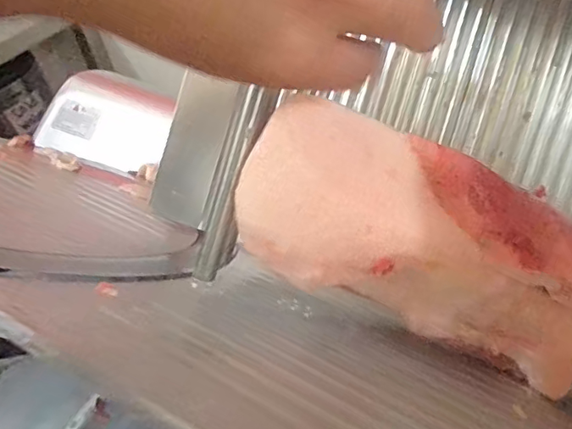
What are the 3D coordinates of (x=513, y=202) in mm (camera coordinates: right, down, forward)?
(116, -6, 258)

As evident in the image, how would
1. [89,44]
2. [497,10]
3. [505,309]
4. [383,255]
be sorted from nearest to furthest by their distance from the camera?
[383,255], [505,309], [497,10], [89,44]

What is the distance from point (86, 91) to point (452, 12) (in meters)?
0.474

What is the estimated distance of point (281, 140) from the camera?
0.826 ft

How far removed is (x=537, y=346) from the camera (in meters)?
0.281

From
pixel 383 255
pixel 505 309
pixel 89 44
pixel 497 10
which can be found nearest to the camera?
pixel 383 255

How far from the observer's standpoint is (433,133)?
323mm

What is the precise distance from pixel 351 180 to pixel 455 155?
0.060 m

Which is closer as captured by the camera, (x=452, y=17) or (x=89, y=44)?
(x=452, y=17)

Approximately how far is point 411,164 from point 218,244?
4.24 inches

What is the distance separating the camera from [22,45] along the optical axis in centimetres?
107.5

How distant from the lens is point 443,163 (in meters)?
0.259

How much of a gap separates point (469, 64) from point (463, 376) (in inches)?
7.54

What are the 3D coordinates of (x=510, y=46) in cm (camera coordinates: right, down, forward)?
(14.2, -10.6, 30.9)

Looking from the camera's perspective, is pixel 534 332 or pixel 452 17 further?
pixel 452 17

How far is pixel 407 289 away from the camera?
265 mm

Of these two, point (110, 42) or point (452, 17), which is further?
point (110, 42)

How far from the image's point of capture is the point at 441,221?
24.5cm

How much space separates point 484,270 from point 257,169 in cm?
12.2

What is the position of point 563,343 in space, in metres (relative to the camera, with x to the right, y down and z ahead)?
(0.147, 0.068, 0.275)

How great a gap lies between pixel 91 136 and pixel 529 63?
0.495m

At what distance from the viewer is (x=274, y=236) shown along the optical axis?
25.3 cm

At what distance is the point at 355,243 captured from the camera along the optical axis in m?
0.246
